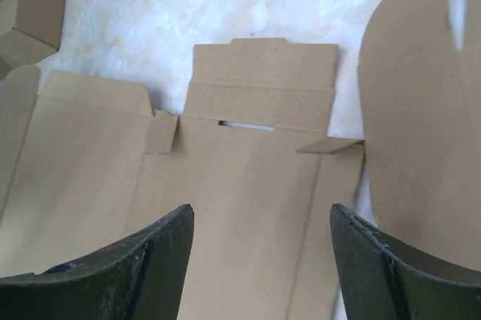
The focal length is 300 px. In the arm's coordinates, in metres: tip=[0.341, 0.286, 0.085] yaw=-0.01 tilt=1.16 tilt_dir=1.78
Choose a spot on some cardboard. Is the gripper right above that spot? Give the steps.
Cardboard: pixel (464, 115)
Spot straight below the gripper: (308, 220)
Gap right in the picture: about 0.099 m
Gap up in the picture: about 0.057 m
Picture right, in the arm's axes = (cos(yaw), sin(yaw)) = (cos(-0.01), sin(-0.01)) = (1.000, -0.010)
Picture up, in the arm's axes = (-sin(yaw), cos(yaw)) = (0.010, 1.000)
Move = gap right * picture right + gap up * picture up = 0.099 * (1.000, -0.010) + 0.057 * (0.010, 1.000) = (0.100, 0.056) m
New position = tip + move = (0.341, 0.286) + (0.100, 0.056) = (0.441, 0.342) m
Distance to move = sqrt(0.100^2 + 0.056^2) = 0.115 m
Lined up (within 0.02 m)? 0.115 >= 0.02, so no
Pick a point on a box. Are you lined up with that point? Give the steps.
Box: pixel (17, 24)
Spot straight below the gripper: (308, 220)
Gap right in the picture: about -0.336 m
Gap up in the picture: about 0.238 m
Picture right, in the arm's axes = (cos(yaw), sin(yaw)) = (cos(-0.01), sin(-0.01)) = (1.000, -0.010)
Picture up, in the arm's axes = (-sin(yaw), cos(yaw)) = (0.010, 1.000)
Move = gap right * picture right + gap up * picture up = -0.336 * (1.000, -0.010) + 0.238 * (0.010, 1.000) = (-0.334, 0.241) m
New position = tip + move = (0.341, 0.286) + (-0.334, 0.241) = (0.007, 0.527) m
Distance to move = sqrt((-0.334)^2 + 0.241^2) = 0.412 m
Lined up (within 0.02 m)? 0.412 >= 0.02, so no
